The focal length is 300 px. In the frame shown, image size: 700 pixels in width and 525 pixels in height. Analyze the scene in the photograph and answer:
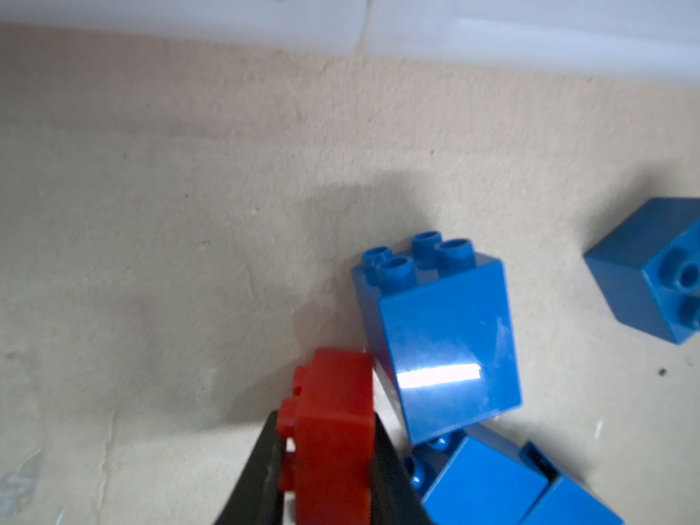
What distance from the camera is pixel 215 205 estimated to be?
0.091 metres

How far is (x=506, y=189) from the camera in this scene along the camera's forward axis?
105 mm

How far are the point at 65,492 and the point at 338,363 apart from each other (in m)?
0.103

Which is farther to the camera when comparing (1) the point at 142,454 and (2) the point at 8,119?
(1) the point at 142,454

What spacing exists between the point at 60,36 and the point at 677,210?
0.188 m

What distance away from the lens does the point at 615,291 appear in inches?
4.43

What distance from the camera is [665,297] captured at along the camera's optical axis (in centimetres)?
10.4

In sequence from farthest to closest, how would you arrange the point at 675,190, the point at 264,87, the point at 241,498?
the point at 675,190 > the point at 264,87 > the point at 241,498

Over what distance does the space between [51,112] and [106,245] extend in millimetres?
37

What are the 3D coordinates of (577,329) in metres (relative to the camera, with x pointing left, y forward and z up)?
(-0.085, 0.121, -0.023)

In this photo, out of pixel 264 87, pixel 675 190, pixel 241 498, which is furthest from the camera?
pixel 675 190

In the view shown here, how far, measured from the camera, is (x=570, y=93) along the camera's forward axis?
4.03 inches

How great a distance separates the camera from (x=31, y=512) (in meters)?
0.098

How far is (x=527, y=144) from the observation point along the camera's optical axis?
0.103m

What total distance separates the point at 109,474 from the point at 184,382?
41mm

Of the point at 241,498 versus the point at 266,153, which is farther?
the point at 266,153

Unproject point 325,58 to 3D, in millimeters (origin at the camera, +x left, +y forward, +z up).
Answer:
(7, 88, 56)

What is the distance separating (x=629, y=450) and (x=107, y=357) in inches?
8.02

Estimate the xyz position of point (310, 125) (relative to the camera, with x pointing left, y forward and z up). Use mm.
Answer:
(12, 91, 39)

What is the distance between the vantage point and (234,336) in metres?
0.099

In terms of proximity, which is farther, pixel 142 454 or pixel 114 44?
pixel 142 454

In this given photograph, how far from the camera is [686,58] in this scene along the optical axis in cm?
7.3

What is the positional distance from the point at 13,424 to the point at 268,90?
0.128 meters
